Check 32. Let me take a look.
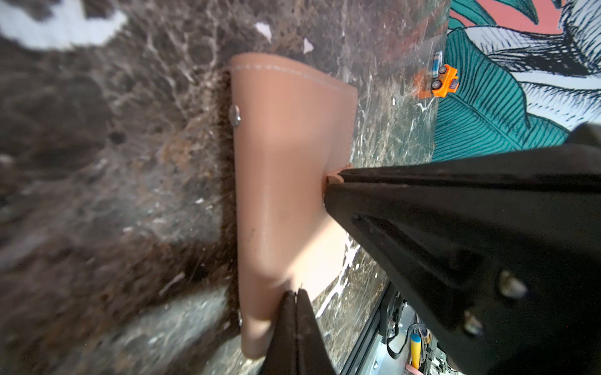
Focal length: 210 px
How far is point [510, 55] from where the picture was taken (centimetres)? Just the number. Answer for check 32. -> 42.2
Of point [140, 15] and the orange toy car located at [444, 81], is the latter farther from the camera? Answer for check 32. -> yes
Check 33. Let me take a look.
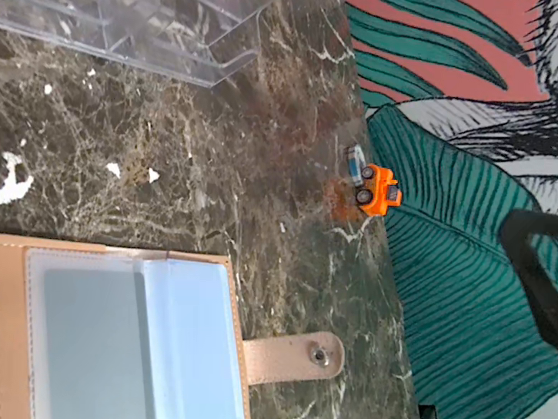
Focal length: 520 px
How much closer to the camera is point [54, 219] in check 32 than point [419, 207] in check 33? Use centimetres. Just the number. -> 68.8
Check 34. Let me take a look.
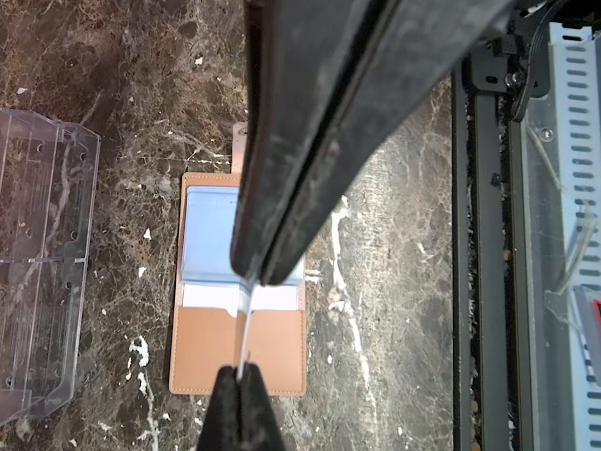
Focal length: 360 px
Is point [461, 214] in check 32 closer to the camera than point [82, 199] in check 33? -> yes
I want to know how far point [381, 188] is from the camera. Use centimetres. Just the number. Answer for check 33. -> 56.2
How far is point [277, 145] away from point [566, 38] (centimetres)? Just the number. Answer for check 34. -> 41.6
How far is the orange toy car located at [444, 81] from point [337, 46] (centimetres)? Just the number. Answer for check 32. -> 32.8
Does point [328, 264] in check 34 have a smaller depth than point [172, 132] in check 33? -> no
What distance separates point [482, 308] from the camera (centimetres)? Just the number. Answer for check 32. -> 6.5
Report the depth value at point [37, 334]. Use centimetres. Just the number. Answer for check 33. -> 13.7
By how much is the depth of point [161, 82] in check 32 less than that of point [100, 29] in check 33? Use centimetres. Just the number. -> 15.0
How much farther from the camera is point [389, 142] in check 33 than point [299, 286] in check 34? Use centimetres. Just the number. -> 44.4
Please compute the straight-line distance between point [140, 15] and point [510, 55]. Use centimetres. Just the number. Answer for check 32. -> 62.9
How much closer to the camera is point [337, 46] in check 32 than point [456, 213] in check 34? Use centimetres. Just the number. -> 21.5
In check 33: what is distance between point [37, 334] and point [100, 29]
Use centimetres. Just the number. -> 12.5
